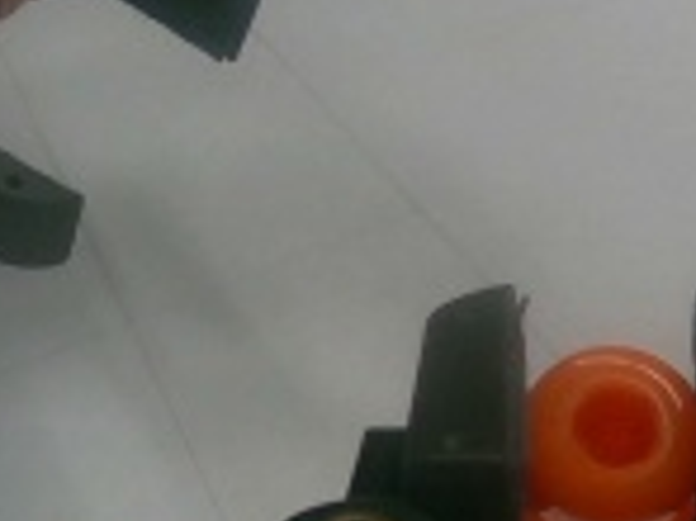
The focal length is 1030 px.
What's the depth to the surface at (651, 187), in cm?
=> Close to 31.2 cm.
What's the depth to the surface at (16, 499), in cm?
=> Close to 26.0 cm.
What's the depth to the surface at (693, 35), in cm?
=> Close to 38.2 cm.
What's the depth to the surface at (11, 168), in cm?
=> Close to 19.9 cm.
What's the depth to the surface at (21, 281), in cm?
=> Close to 33.1 cm.
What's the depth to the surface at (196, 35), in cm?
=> Close to 26.1 cm.
